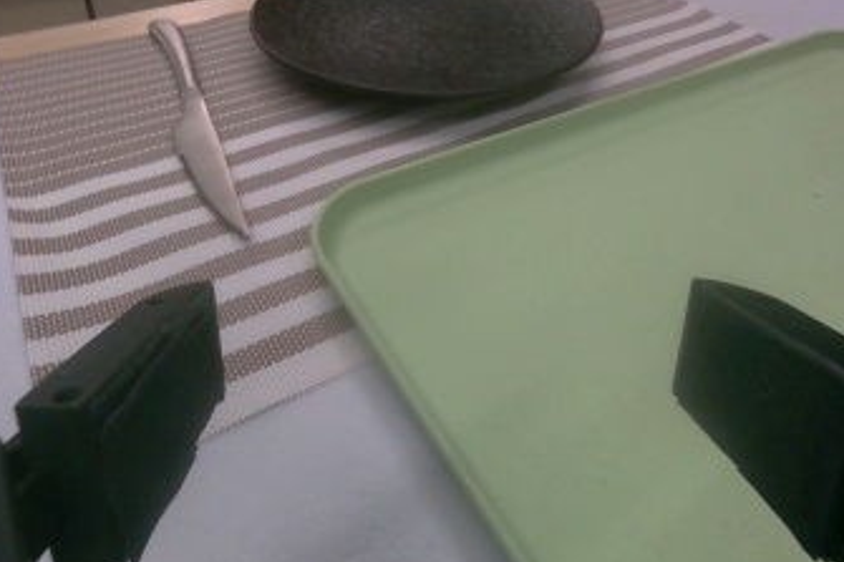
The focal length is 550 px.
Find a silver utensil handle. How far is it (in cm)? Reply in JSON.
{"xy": [162, 28], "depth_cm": 35.0}
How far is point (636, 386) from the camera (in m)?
0.181
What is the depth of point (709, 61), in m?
0.354
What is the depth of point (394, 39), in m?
0.333
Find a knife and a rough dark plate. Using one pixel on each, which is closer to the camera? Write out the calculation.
Knife: at (197, 144), depth ≈ 26.4 cm
Rough dark plate: at (434, 34), depth ≈ 34.0 cm
Depths: 26.4 < 34.0
Answer: knife
